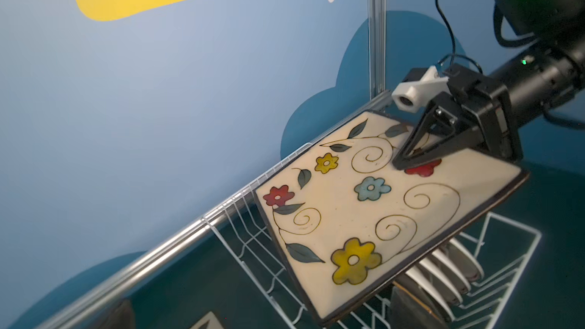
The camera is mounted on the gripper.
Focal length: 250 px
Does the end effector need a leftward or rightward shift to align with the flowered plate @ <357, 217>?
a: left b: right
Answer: b
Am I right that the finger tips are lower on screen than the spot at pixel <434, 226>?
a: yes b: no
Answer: a
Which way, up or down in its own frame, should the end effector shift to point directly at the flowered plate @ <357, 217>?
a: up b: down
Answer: b
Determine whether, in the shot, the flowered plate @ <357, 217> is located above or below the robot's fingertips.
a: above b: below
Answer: a
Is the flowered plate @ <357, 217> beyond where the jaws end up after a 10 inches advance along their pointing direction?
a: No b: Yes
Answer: a
